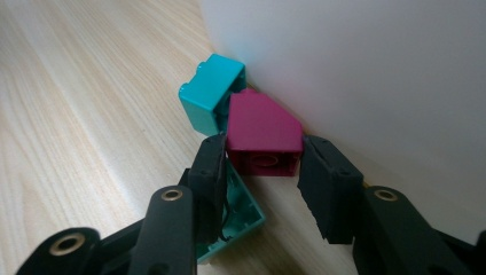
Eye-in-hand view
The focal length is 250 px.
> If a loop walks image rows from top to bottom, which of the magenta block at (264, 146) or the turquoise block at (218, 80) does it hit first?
the turquoise block
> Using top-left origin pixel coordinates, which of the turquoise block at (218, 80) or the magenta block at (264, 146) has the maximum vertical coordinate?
the magenta block
